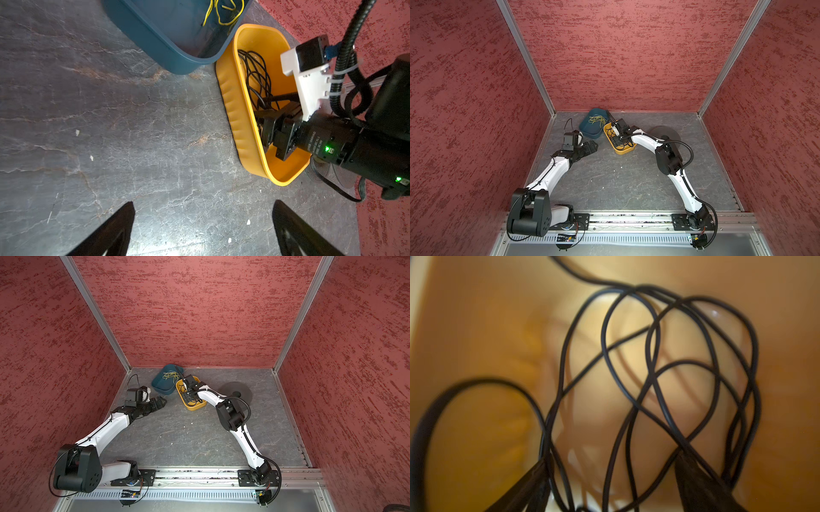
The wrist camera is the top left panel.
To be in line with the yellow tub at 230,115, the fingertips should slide 51 millimetres right.
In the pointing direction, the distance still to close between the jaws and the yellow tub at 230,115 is 171 millimetres.
